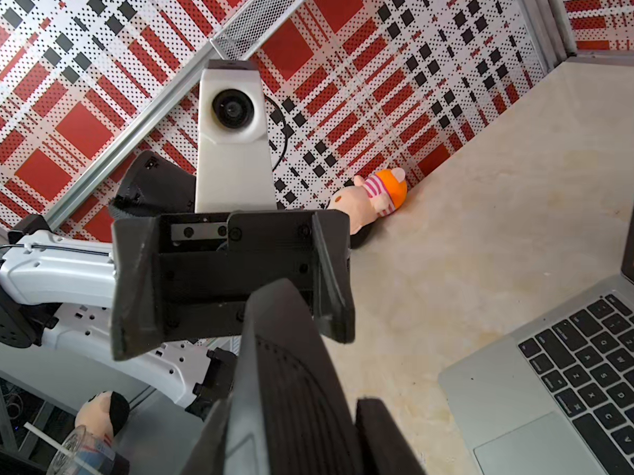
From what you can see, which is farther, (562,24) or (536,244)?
(562,24)

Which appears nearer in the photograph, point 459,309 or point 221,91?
point 221,91

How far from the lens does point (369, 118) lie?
69.9cm

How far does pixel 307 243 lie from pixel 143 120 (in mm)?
515

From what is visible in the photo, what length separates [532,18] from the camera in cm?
66.3

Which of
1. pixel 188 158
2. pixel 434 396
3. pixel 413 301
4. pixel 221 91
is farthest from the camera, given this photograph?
pixel 188 158

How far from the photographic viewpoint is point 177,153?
64.4cm

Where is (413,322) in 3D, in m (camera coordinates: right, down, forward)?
(0.134, 0.110, 0.508)

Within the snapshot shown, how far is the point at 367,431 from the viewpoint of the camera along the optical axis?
0.249 feet

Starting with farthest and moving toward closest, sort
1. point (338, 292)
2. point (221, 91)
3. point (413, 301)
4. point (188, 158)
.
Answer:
point (188, 158)
point (413, 301)
point (221, 91)
point (338, 292)

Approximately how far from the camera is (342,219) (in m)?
0.201

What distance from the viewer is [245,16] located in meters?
0.545

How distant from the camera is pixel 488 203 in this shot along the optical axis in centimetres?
56.2

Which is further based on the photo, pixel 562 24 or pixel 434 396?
pixel 562 24

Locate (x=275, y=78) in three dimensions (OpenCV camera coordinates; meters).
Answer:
(-0.075, -0.269, 0.628)

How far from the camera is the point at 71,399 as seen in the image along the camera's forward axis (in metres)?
0.945

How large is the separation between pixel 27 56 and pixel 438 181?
71.8cm

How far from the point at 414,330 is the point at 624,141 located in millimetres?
355

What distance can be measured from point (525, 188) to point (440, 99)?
10.51 inches

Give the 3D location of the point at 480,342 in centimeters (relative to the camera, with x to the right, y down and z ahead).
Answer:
(18.9, 11.3, 42.9)

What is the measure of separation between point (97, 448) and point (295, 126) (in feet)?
2.333

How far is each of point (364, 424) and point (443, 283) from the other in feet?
1.554

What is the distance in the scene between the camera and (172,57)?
0.571 meters
